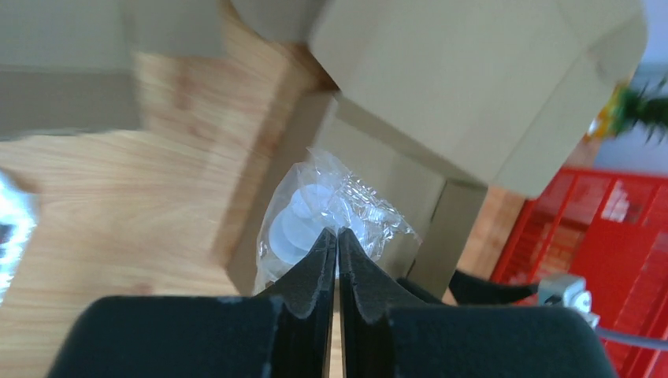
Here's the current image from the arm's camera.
### Quick check: how far is the surface at (579, 83) from the surface at (600, 210)?
219 mm

### How much distance separates the camera from the surface at (50, 224)?
238 mm

### what is distance between the surface at (50, 224) and the surface at (263, 68)
196 mm

### camera to the surface at (239, 235) distance pls
319 mm

